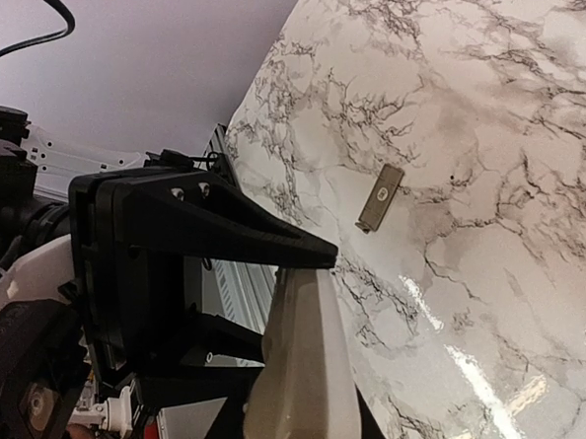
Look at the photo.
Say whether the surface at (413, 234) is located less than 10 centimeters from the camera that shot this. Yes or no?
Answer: No.
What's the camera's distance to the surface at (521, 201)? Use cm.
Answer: Roughly 17.7 centimeters from the viewpoint.
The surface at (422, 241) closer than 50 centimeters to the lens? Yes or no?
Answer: Yes.
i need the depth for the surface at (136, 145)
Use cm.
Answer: The camera is 69.1 centimeters from the surface at (136, 145).
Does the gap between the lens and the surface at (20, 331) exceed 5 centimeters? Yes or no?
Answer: Yes.
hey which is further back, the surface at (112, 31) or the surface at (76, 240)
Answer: That would be the surface at (112, 31).
